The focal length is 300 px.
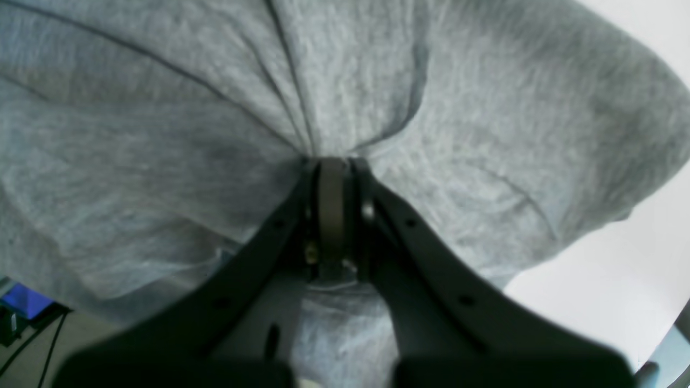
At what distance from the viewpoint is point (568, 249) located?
7.19 inches

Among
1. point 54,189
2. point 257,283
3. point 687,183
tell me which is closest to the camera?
point 257,283

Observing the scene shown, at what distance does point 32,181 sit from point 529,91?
22.2 cm

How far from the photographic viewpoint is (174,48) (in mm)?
121

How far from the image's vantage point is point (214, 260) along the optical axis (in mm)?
134

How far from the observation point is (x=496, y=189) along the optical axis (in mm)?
148

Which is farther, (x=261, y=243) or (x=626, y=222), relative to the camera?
(x=626, y=222)

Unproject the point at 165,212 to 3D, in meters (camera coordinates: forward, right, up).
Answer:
(0.130, -0.080, -0.008)

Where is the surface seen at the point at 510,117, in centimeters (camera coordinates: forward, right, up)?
(14.5, 8.1, 3.8)

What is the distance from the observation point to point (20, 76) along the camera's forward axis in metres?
0.121

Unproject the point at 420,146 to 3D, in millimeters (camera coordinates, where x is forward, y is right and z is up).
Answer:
(135, 34, 22)

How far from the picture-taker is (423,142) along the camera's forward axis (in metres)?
0.136

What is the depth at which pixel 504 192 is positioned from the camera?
0.149 m

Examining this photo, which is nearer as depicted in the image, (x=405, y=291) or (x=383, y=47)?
(x=405, y=291)

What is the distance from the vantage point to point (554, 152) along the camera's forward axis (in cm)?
14.9

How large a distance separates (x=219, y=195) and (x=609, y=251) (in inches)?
9.27

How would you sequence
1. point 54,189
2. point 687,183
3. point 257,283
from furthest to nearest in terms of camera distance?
1. point 687,183
2. point 54,189
3. point 257,283

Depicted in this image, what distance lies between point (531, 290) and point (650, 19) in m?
0.159

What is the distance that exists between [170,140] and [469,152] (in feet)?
0.448

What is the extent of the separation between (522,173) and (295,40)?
0.417ft

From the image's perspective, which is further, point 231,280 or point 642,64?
point 642,64

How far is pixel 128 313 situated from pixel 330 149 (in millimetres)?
120

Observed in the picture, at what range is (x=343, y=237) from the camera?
9.5cm
